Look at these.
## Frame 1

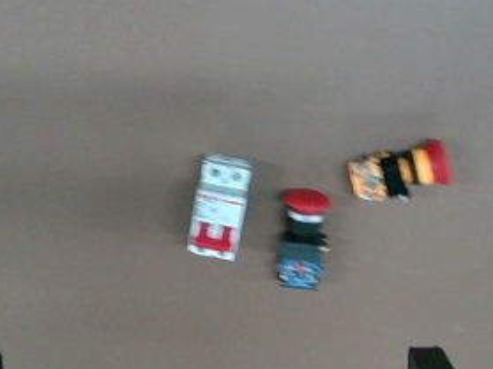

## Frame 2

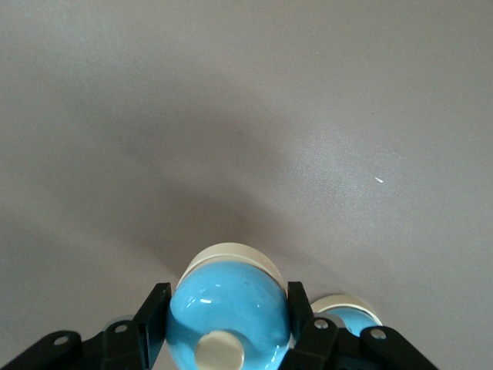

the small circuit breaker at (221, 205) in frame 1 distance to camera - 52.4 cm
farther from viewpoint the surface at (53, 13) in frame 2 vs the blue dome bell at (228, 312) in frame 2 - The surface at (53, 13) in frame 2
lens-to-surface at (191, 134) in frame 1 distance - 57.5 cm
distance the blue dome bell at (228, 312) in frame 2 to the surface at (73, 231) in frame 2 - 16.2 cm
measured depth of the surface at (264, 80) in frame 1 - 56.0 cm
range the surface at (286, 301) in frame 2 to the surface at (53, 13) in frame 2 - 24.2 cm
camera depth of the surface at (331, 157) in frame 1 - 57.3 cm
